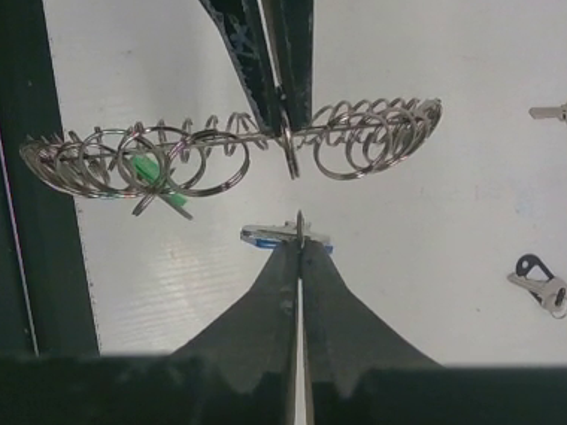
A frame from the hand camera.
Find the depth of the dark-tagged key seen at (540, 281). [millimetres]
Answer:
It's 427 mm away.
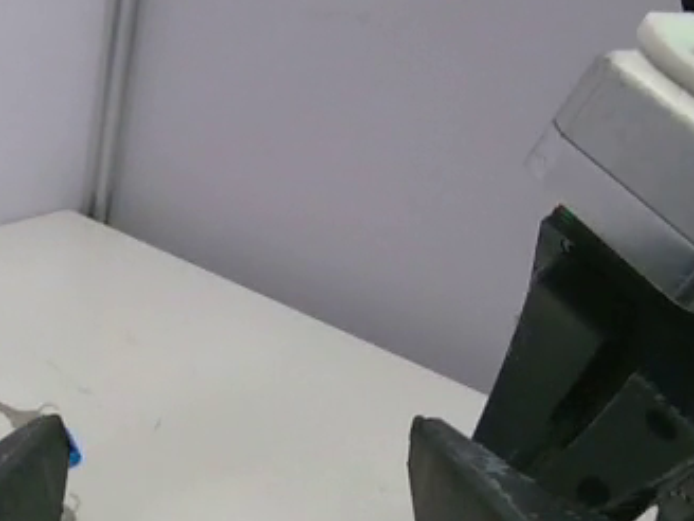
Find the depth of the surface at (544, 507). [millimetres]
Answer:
It's 102 mm away.
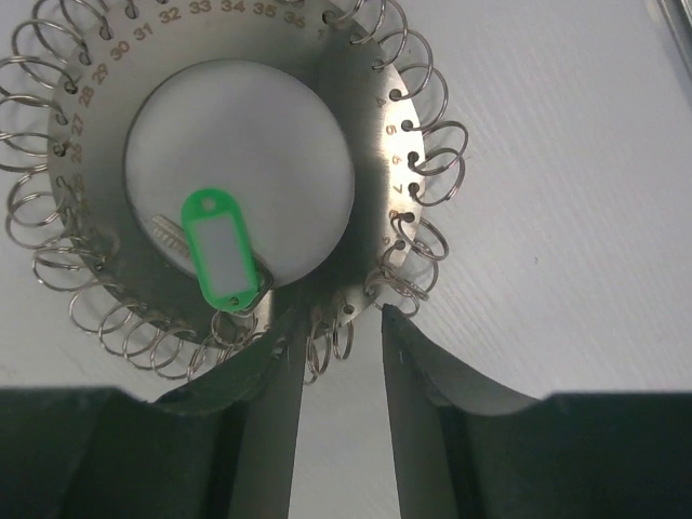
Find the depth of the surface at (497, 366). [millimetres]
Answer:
It's 186 mm away.
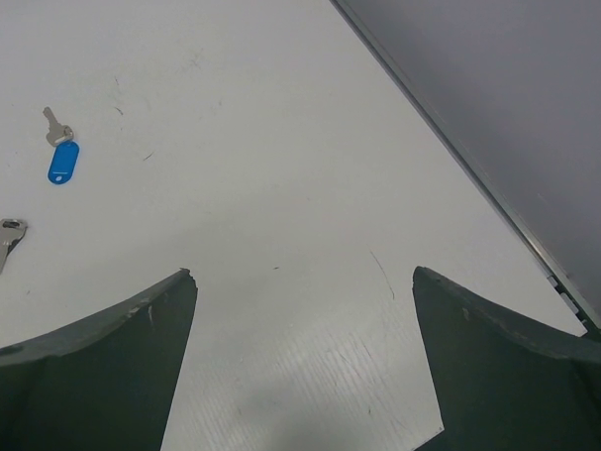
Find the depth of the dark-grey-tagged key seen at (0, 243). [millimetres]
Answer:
It's 341 mm away.
